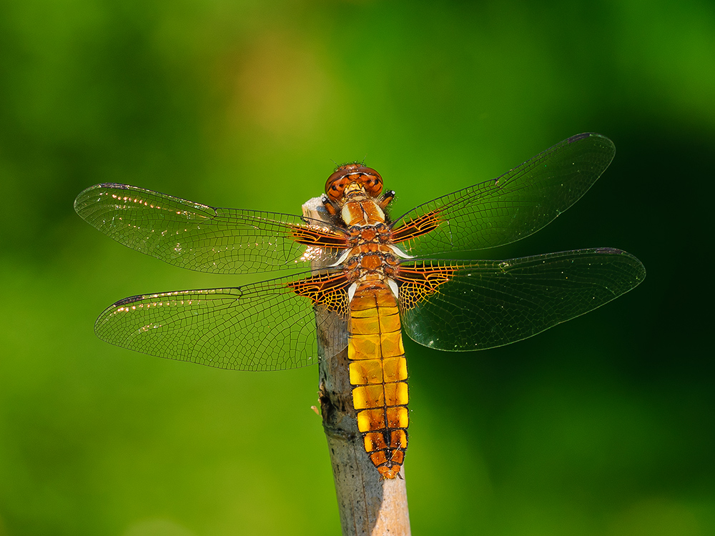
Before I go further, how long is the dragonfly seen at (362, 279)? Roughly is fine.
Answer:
around 67 mm
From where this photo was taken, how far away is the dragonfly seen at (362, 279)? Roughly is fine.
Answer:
It's 86 mm away.
